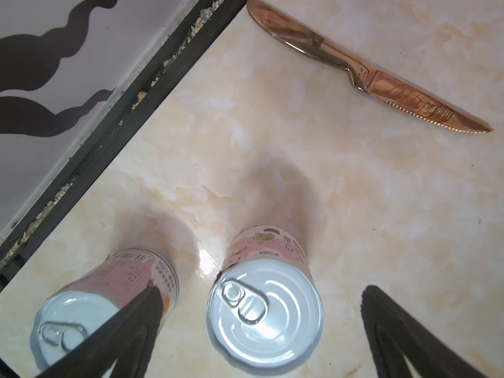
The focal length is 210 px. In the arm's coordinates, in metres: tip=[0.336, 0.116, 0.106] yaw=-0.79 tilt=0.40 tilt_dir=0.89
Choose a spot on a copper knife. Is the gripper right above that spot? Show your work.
Copper knife: at (372, 75)
Going straight down, the gripper lands at: (259, 264)
Error right in the picture ≈ 0.091 m
Error up in the picture ≈ 0.124 m
Picture right, in the arm's axes = (cos(yaw), sin(yaw)) = (cos(-0.79), sin(-0.79)) = (0.704, -0.710)
Picture up, in the arm's axes = (-sin(yaw), cos(yaw)) = (0.710, 0.704)
Move = error right · picture right + error up · picture up = 0.091 · (0.704, -0.710) + 0.124 · (0.710, 0.704) = (0.152, 0.023) m
Target = tip + move = (0.336, 0.116) + (0.152, 0.023) = (0.488, 0.139) m
Length of the move = √(0.152² + 0.023²) = 0.154 m
Lined up (within 0.02 m)? 0.154 ≥ 0.02, so no
